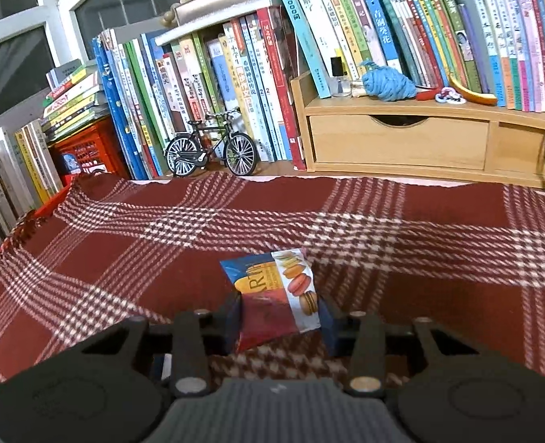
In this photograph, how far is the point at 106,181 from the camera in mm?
514

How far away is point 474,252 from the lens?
0.218 m

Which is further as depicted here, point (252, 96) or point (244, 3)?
point (252, 96)

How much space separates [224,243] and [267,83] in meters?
0.237

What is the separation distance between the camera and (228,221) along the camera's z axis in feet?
1.111

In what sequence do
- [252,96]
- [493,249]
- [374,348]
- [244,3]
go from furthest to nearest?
[252,96] → [244,3] → [493,249] → [374,348]

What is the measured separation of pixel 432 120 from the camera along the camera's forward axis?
1.020 feet

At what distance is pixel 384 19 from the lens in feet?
1.009

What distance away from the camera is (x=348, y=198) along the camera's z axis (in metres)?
0.323

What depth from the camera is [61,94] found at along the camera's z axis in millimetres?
493

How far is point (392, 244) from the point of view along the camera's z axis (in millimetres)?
252

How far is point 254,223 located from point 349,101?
0.653 feet

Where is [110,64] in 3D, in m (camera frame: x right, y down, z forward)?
(-0.282, -0.273, 0.411)

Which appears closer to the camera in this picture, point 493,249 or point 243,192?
point 493,249

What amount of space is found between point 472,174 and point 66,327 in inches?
19.75

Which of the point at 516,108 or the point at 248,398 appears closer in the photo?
the point at 248,398

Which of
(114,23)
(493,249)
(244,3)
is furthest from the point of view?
(114,23)

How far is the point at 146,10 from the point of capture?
62.7cm

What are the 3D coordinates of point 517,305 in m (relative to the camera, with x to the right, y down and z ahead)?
(0.187, 0.063, 0.165)

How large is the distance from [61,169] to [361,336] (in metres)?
0.770

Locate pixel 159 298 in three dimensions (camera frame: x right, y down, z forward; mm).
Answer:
(-106, 71, 259)

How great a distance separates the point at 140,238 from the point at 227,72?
11.13 inches

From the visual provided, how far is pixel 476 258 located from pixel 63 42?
43.57 inches
